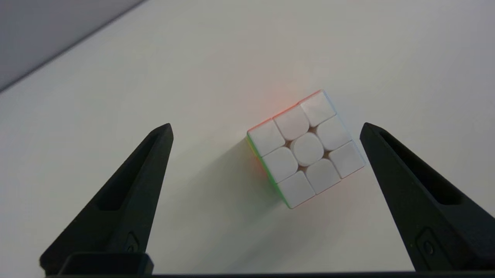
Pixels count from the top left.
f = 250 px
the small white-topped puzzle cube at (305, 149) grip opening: 6 cm
